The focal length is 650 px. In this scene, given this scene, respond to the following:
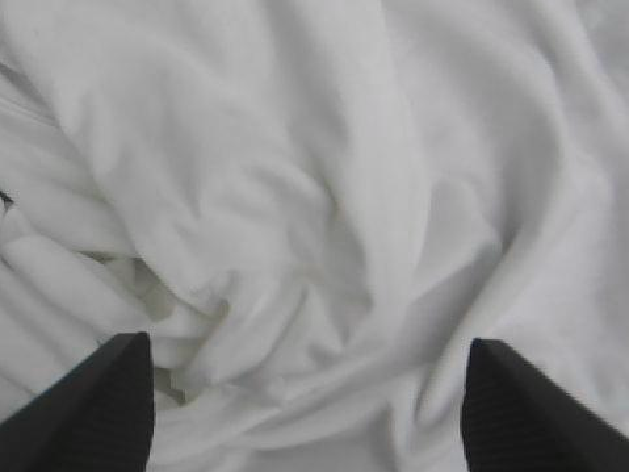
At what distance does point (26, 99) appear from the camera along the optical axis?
0.21 meters

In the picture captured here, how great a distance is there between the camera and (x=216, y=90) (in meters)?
0.20

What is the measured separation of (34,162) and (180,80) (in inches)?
2.41

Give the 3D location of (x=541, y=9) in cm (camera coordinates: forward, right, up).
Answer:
(21.9, 7.7, 7.6)

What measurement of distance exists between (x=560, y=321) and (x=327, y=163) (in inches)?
3.91

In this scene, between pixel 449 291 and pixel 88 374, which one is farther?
pixel 449 291

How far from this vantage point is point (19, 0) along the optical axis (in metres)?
0.20

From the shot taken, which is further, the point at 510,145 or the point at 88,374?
the point at 510,145

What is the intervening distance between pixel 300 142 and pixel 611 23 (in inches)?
4.53

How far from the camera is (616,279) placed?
0.23 metres

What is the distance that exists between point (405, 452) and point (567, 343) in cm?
6.9

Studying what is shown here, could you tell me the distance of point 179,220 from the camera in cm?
20.9

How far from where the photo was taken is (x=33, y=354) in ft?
0.76

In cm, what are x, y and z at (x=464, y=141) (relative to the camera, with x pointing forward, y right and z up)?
(22.7, 5.2, 3.3)

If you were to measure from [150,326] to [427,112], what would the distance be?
121 mm

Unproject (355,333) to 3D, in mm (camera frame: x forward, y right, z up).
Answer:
(220, 14, -33)

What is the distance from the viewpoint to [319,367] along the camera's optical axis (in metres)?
0.23

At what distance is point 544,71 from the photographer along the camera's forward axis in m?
0.22

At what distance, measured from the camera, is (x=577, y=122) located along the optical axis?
0.23 m

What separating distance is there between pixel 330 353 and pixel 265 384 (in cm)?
2.6

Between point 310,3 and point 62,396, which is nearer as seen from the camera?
point 62,396
